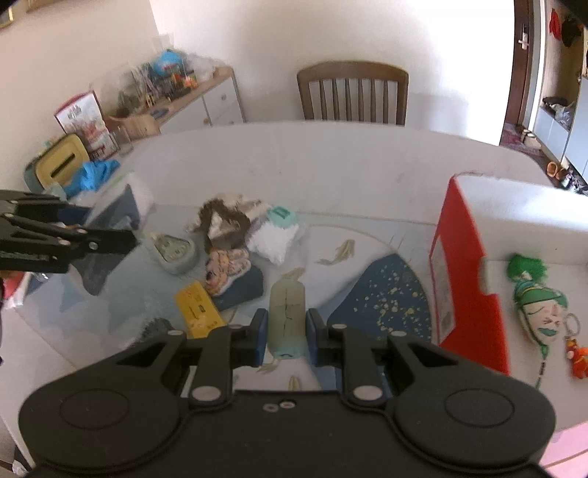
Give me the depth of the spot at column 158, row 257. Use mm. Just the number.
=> 321
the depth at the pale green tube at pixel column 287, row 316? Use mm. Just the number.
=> 135
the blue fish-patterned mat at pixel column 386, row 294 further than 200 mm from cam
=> Yes
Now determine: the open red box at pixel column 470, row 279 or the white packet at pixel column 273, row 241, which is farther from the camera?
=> white packet
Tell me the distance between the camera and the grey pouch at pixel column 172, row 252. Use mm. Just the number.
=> 321
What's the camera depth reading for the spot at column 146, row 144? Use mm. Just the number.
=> 648
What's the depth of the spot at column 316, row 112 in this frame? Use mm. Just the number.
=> 1056
